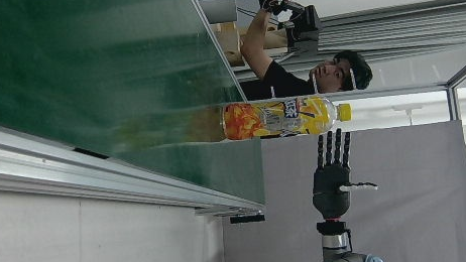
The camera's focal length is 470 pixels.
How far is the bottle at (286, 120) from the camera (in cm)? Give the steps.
Actual size ≈ 6.4 cm
Endpoints: (285, 99), (288, 135)
Size in pixels = sqrt((288 - 285)^2 + (135 - 99)^2) = 36 px
Depth = focal length * actual size / size in pixels = 470 * 6.4 / 36 = 83.6 cm
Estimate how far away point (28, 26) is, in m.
0.223
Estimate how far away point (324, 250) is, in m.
1.435
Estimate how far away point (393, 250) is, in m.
1.701
